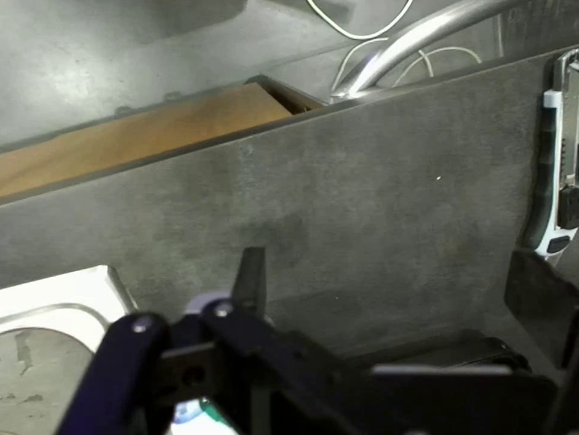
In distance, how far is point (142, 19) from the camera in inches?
42.13

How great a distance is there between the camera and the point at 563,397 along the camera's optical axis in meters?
0.07

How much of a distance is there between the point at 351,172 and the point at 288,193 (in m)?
0.05

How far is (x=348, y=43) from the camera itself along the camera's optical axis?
3.792 feet

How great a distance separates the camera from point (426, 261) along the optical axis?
1.229 feet

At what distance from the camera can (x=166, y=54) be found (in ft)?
3.62

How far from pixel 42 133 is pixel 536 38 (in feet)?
4.49

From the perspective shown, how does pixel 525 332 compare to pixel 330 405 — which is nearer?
pixel 330 405

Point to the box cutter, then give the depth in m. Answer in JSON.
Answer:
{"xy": [569, 145], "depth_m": 0.338}

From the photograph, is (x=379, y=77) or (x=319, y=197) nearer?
(x=319, y=197)

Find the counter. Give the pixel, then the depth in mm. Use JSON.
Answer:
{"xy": [373, 199], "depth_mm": 348}

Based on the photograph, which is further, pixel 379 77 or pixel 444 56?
pixel 444 56

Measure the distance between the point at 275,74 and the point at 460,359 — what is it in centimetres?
95.4

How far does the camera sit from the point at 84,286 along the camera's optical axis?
0.33 meters

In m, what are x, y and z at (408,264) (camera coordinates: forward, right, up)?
(0.373, 0.101, -0.040)

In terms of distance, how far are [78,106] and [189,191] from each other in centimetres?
94.2

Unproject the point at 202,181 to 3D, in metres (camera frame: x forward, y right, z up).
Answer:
(0.324, -0.063, 0.026)

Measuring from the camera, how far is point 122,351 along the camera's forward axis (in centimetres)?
9.8

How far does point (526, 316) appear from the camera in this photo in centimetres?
14.4
